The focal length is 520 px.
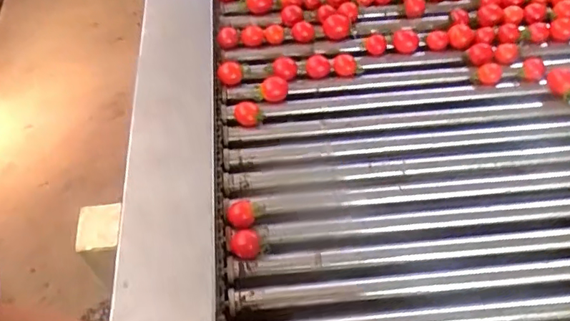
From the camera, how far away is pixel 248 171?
544 mm

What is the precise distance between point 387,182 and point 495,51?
0.22 meters

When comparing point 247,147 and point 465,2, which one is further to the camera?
point 465,2

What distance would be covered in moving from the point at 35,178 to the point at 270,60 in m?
1.15

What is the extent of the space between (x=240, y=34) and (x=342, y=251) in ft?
0.98

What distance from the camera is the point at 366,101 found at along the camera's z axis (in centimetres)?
58.9

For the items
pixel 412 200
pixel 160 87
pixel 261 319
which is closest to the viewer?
pixel 261 319

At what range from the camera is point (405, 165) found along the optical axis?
0.54 m

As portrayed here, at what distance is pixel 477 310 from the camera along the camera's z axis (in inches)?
17.79

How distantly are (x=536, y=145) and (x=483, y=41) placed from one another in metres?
0.14

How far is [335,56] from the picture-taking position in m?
0.61

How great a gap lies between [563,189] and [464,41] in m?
0.20

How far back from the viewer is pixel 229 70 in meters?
0.60

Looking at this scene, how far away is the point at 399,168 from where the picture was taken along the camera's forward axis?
21.10 inches

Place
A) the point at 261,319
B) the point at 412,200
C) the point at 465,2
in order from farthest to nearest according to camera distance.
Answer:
the point at 465,2, the point at 412,200, the point at 261,319

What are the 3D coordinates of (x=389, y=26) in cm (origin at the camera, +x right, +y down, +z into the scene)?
(13.0, -16.6, 64.9)

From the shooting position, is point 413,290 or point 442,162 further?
point 442,162

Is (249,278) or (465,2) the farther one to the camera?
(465,2)

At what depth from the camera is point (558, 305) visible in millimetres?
453

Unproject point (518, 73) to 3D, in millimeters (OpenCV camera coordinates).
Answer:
(265, -99, 594)

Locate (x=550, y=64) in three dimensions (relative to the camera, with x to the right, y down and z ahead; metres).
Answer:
(0.303, -0.110, 0.598)

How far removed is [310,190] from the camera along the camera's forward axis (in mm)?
527

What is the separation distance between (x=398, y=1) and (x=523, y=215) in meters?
0.31
